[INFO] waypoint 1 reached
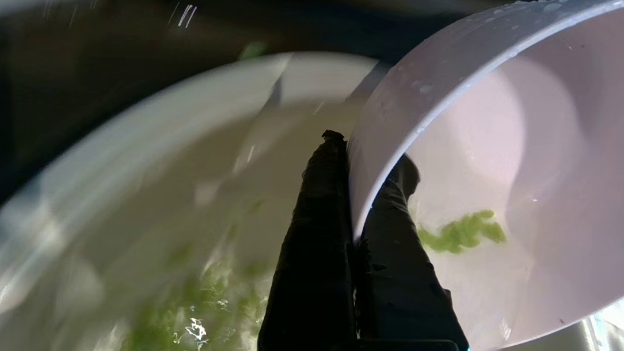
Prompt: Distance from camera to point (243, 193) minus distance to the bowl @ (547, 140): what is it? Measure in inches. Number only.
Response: 1.8

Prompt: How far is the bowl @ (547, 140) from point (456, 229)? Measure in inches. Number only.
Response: 2.0

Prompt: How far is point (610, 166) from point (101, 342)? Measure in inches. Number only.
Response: 8.9

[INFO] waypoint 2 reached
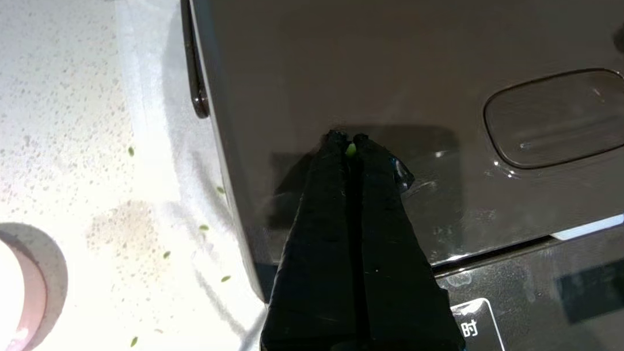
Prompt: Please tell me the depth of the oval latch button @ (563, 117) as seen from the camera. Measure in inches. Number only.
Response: 6.1

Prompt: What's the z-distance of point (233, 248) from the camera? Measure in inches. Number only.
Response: 13.2

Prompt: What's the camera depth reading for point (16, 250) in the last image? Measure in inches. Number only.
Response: 12.2

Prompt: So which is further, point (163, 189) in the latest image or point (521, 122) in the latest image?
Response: point (163, 189) in the latest image

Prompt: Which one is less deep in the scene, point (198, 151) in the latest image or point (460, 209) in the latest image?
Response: point (460, 209) in the latest image

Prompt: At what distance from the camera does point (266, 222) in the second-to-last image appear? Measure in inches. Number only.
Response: 8.4

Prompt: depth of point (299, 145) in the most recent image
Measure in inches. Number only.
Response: 7.0

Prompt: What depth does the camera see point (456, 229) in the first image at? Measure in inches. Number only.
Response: 6.6

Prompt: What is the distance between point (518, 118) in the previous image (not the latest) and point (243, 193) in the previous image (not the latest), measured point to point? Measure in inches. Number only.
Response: 5.2

